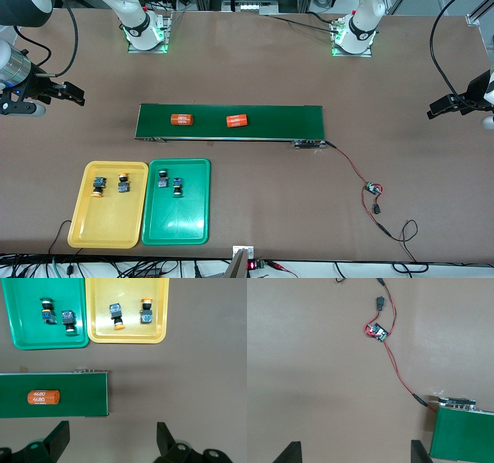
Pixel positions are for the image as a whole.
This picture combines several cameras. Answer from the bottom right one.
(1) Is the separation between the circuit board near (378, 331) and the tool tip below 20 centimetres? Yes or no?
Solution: no
